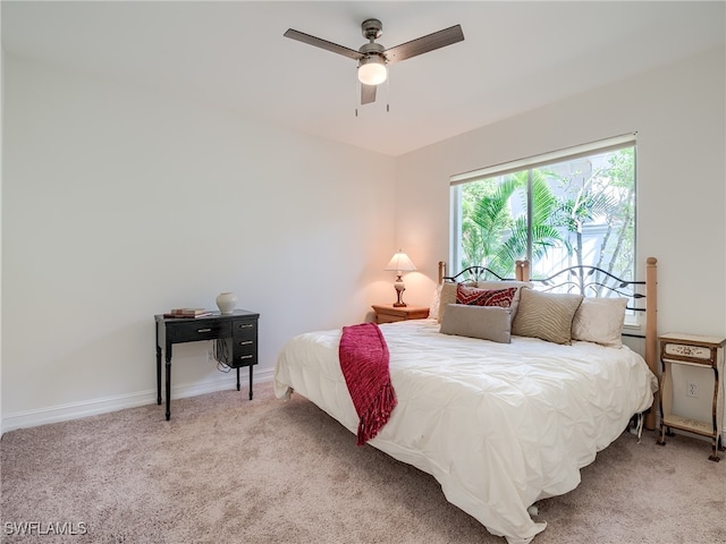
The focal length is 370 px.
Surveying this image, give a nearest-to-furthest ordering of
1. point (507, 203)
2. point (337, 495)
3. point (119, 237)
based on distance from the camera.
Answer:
point (337, 495)
point (119, 237)
point (507, 203)

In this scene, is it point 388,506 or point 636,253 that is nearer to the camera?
point 388,506

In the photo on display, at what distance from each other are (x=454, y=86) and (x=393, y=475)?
284 cm

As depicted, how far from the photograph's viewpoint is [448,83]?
9.70 feet

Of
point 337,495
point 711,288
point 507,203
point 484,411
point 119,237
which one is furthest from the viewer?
point 507,203

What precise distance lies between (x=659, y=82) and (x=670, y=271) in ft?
4.56

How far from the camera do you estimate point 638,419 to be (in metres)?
2.64

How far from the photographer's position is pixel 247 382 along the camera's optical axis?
3.68 meters

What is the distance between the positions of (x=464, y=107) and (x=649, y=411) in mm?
2844

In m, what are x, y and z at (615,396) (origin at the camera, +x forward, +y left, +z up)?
(2.13, -1.44, -0.71)

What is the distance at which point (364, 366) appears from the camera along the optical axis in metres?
2.19

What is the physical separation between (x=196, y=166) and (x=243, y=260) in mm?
953

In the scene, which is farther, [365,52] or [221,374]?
[221,374]

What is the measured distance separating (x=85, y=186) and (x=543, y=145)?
3.86 metres

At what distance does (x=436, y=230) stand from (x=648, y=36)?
8.10ft

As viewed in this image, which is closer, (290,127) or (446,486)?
(446,486)

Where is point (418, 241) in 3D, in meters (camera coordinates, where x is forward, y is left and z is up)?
(4.62, -0.68, 0.37)

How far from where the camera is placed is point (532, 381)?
178cm

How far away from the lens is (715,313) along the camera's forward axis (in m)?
2.49

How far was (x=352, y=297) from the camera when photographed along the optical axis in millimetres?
4473

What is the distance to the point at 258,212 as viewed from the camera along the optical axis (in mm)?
3764

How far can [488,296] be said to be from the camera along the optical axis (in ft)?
10.1

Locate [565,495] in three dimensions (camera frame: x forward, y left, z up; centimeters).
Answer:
(188, -102, -112)
